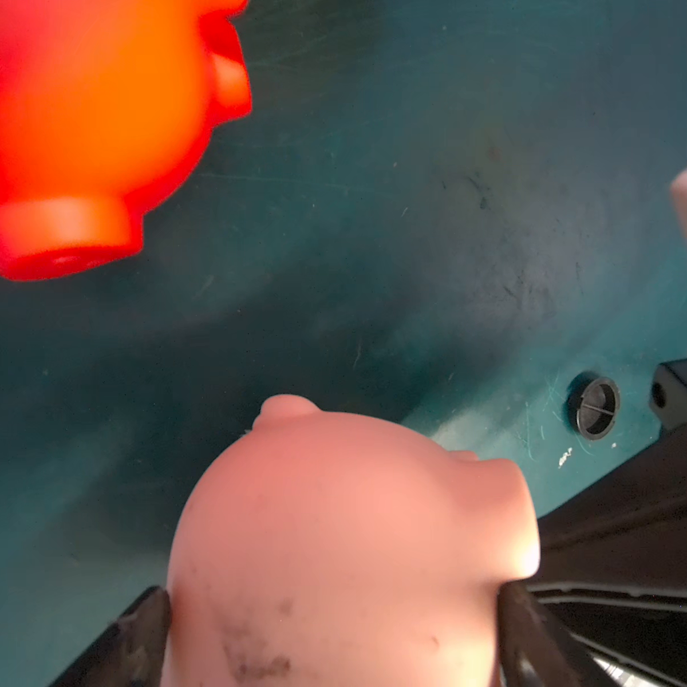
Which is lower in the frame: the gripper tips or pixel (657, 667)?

Pixel (657, 667)

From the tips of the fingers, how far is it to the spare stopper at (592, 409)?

Around 19.4 centimeters

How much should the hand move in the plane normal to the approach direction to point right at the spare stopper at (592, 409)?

Right 14.8 centimeters, down 3.7 centimeters

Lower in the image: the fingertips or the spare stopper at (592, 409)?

The fingertips

